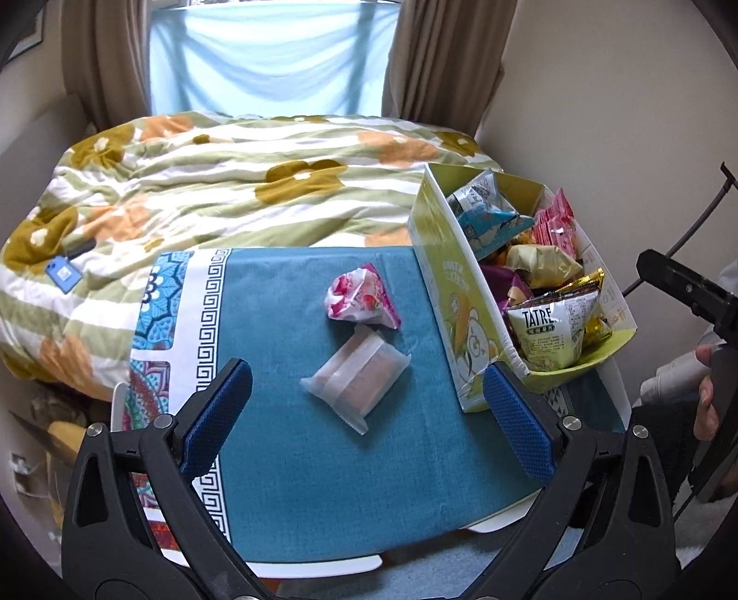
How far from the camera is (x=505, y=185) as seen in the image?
1.316 feet

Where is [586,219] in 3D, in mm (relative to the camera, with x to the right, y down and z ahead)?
(757, -216, 755)

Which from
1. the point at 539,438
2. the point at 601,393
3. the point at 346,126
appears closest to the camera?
the point at 539,438

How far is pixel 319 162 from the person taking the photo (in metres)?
0.81

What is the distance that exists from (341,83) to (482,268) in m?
1.33

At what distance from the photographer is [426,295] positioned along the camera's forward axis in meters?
0.38

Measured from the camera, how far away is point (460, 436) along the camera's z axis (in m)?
0.27

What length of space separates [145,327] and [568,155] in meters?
1.25

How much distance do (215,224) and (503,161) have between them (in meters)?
1.22

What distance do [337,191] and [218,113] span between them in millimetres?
862

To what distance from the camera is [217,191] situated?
0.71 metres

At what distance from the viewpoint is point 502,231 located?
0.953ft

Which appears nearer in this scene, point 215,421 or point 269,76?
point 215,421

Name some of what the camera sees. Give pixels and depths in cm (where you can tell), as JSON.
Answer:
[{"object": "frosted white wrapped cake", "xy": [356, 381], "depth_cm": 26.7}, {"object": "flowered quilt", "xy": [222, 185], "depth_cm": 72.8}, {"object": "blue tag", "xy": [62, 273]}, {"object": "teal tablecloth", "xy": [295, 462], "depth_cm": 23.4}, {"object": "yellow-green cardboard box", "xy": [450, 296], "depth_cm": 30.4}, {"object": "pink strawberry snack packet", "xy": [362, 299], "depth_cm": 29.6}]

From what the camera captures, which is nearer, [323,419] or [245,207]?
[323,419]

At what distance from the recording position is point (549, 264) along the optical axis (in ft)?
1.01

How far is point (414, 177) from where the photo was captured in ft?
2.84

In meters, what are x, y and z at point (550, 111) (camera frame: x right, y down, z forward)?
(0.718, -0.674, 0.800)
